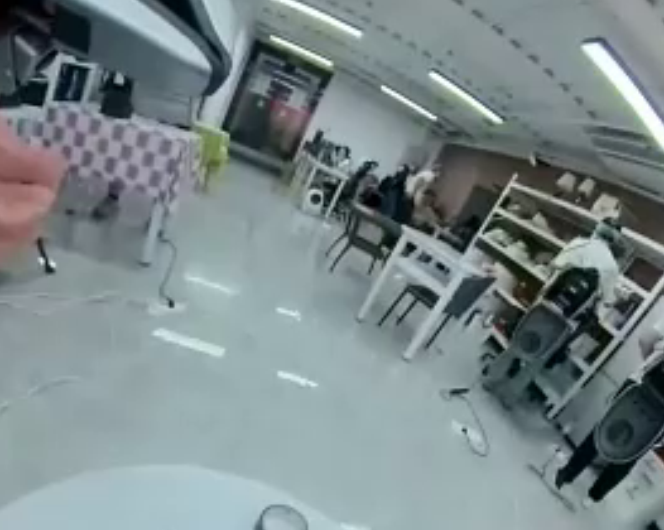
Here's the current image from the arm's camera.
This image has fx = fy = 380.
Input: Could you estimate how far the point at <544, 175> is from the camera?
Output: 5.70 m.
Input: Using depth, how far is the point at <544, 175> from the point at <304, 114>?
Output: 3.80 m.
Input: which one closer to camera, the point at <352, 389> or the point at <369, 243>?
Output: The point at <352, 389>.
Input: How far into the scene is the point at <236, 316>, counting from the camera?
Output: 2.38 m.
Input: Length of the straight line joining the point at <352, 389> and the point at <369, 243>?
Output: 2.42 m.
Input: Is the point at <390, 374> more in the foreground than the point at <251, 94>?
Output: Yes.
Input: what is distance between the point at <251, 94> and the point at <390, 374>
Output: 5.45 m.
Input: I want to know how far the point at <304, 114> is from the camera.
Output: 6.54 m.
